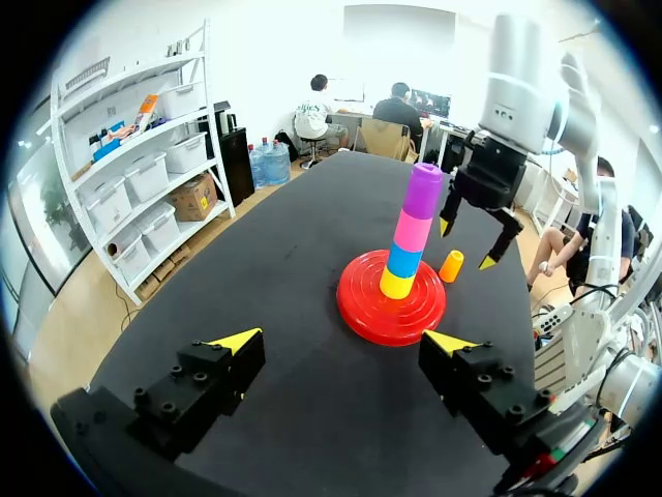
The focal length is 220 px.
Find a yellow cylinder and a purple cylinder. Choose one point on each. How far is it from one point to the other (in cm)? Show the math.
Yellow cylinder: pixel (396, 287), depth ≈ 28.5 cm
Purple cylinder: pixel (424, 188), depth ≈ 19.7 cm
Offset in the image plane ≈ 10.9 cm
Depth offset = 28.5 - 19.7 = 8.8 cm
Total distance = √(offset in the image plane² + depth offset²) = √(10.9² + 8.8²) = 14.0 cm
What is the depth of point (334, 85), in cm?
225.8
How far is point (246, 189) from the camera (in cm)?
184.5
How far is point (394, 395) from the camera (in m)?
0.22
